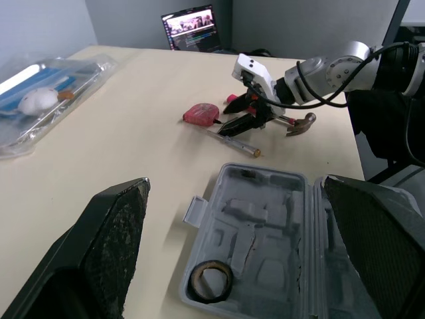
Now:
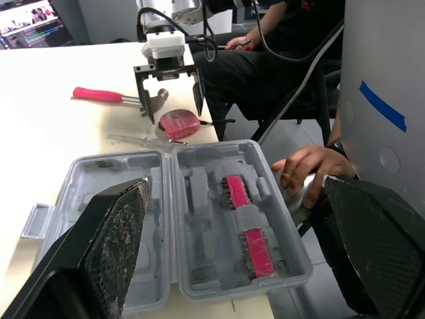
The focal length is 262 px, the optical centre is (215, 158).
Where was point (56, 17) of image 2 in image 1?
[212, 24]
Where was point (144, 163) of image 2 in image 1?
[284, 183]
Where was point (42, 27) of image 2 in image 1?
[200, 32]
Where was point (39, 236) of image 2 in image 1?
[195, 224]
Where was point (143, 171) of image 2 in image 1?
[282, 190]
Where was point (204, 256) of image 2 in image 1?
[340, 299]
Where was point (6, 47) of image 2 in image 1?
[171, 46]
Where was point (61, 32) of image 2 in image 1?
[213, 38]
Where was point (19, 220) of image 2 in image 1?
[177, 203]
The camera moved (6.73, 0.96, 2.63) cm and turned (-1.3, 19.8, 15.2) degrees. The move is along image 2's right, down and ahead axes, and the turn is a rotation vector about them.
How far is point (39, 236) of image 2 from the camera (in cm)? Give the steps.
Same point in image 1: (195, 224)
Lens distortion: small
Corrected for the turn = (195, 224) rotated by (1.3, -19.8, -15.2) degrees = (119, 238)
Disparity in x = 119 − 39 = 80 px
Pixels from centre = 119 − 215 = -96 px
Depth = (focal length × move right − pixels from centre × move ahead) / disparity = (262 × 6.73 − (-96) × 2.63) / 80 = (1763.26 − (-252.48)) / 80 = 2015.74 / 80 = 25.2 cm
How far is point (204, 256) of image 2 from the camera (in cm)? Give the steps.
Same point in image 1: (340, 299)
Lens distortion: small
Corrected for the turn = (340, 299) rotated by (1.3, -19.8, -15.2) degrees = (268, 254)
Disparity in x = 268 − 204 = 64 px
Pixels from centre = 268 − 215 = 53 px
Depth = (focal length × move right − pixels from centre × move ahead) / disparity = (262 × 6.73 − 53 × 2.63) / 64 = (1763.26 − 139.39) / 64 = 1623.87 / 64 = 25.4 cm
